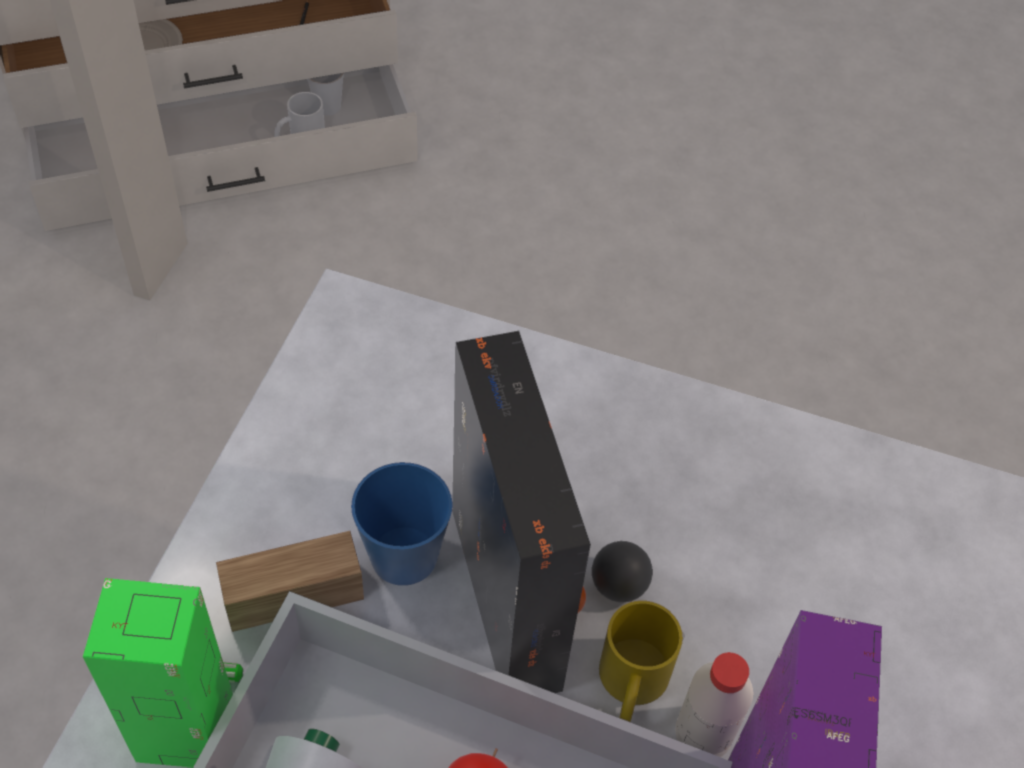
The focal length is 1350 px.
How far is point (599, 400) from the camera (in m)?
1.400
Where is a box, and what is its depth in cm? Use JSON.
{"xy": [158, 668], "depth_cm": 98.8}
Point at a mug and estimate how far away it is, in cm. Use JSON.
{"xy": [640, 645], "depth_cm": 123.7}
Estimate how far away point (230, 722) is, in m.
1.106
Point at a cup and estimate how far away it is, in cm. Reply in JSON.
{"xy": [402, 520], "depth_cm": 128.9}
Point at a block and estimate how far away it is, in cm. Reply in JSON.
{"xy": [288, 572], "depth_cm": 120.8}
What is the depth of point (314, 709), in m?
1.188
